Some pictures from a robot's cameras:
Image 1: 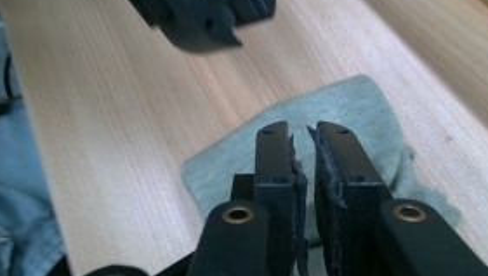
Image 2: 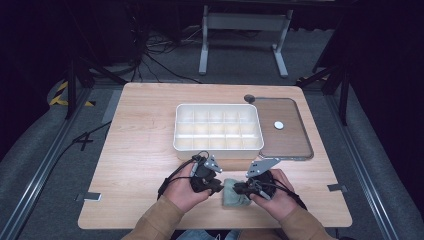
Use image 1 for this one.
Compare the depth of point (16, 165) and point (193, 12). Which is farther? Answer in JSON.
{"answer": "point (16, 165)"}

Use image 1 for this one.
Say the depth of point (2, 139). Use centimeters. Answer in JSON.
{"answer_cm": 29.5}

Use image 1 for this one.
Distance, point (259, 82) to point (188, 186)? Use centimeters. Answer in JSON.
{"answer_cm": 5.9}

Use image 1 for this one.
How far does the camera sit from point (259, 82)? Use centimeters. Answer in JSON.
{"answer_cm": 17.9}

